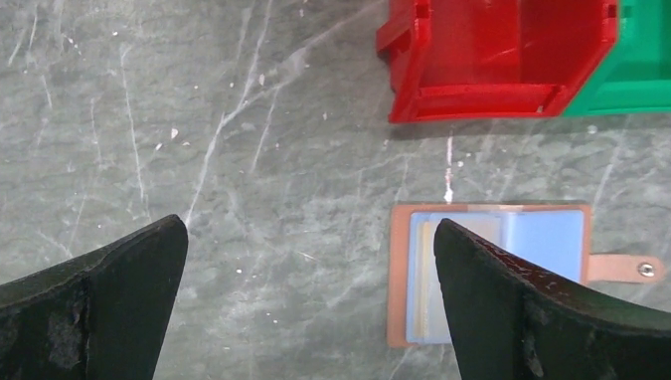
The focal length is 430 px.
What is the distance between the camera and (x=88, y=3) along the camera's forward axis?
0.850 feet

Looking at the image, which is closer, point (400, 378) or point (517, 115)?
point (517, 115)

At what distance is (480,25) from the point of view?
1.000ft

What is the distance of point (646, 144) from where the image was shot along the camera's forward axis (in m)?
0.34

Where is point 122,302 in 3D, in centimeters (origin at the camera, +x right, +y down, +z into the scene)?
(-5.1, 2.7, 10.2)

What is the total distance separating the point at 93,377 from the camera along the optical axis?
91 mm

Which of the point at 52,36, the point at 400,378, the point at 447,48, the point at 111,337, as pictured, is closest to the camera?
the point at 111,337

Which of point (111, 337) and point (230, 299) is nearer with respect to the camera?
point (111, 337)

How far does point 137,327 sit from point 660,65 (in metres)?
0.40

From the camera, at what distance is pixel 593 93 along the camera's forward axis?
0.27 meters

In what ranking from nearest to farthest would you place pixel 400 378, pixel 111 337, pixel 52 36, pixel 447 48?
1. pixel 111 337
2. pixel 52 36
3. pixel 447 48
4. pixel 400 378

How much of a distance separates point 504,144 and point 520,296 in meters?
0.26

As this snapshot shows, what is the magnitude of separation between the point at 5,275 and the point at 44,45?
148mm

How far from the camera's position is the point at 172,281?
0.442ft

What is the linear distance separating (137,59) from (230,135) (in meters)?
0.07

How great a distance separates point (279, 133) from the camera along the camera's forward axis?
0.950 ft

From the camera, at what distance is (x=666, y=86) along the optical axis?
0.944 ft

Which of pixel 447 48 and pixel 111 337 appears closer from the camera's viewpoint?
pixel 111 337

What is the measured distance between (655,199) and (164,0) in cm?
39.9

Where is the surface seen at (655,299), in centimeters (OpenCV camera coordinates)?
(26.5, 9.1, 36.1)

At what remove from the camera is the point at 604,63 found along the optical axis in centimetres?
25.1

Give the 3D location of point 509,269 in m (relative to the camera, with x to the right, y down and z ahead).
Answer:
(0.039, 0.018, 0.098)

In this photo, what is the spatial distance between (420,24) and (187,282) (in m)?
0.22
